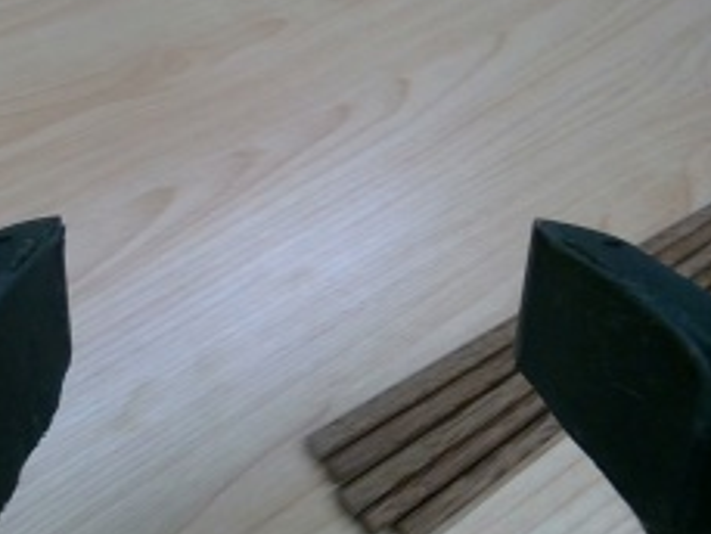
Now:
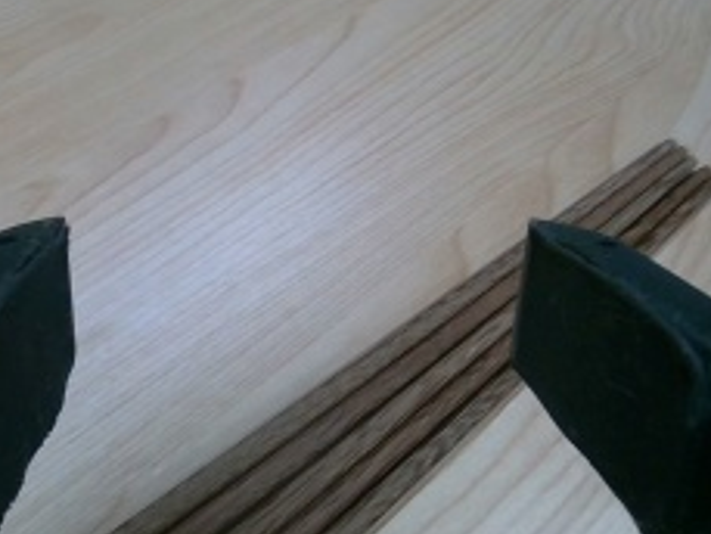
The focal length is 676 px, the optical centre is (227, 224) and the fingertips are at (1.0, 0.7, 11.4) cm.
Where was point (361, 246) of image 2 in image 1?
[520, 224]
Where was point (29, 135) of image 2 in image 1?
[232, 113]
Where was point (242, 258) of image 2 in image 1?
[417, 224]
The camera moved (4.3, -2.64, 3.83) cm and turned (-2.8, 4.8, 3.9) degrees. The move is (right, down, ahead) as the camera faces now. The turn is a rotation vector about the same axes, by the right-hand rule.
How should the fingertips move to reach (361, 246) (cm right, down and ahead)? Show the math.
In image 1: (520, 224)
Lens distortion: small
Corrected for the turn = (520, 224) rotated by (2.8, -4.8, -3.9) degrees = (454, 174)
Disparity in x = 454 − 361 = 93 px
Pixels from centre = 454 − 227 = 227 px
Depth = (focal length × move right − pixels from centre × move ahead) / disparity = (676 × 4.3 − 227 × 3.83) / 93 = (2906.8 − 869.41) / 93 = 2037.39 / 93 = 21.9 cm
Right of the camera = (x − centre x) × depth / focal length = (361 − 227) × 21.9 / 676 = 4.3 cm
Down from the camera = (y − centre y) × depth / focal length = (246 − 224) × 21.9 / 676 = 0.7 cm
Offset = (right, down, depth) − fingertips = (4.3, 0.7, 21.9) − (1.0, 0.7, 11.4) = (3.3, 0.0, 10.5) cm
If I closed now, would that point be between the fingertips? no
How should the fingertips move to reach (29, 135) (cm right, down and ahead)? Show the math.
In image 1: (232, 113)
Lens distortion: small
Corrected for the turn = (232, 113) rotated by (2.8, -4.8, -3.9) degrees = (166, 80)
Disparity in x = 166 − 29 = 137 px
Pixels from centre = 166 − 227 = -61 px
Depth = (focal length × move right − pixels from centre × move ahead) / disparity = (676 × 4.3 − (-61) × 3.83) / 137 = (2906.8 − (-233.63)) / 137 = 3140.43 / 137 = 22.9 cm
Right of the camera = (x − centre x) × depth / focal length = (29 − 227) × 22.9 / 676 = -6.7 cm
Down from the camera = (y − centre y) × depth / focal length = (135 − 224) × 22.9 / 676 = -3.0 cm
Offset = (right, down, depth) − fingertips = (-6.7, -3.0, 22.9) − (1.0, 0.7, 11.4) = (-7.7, -3.7, 11.5) cm
If I closed now, would that point be between the fingertips? no
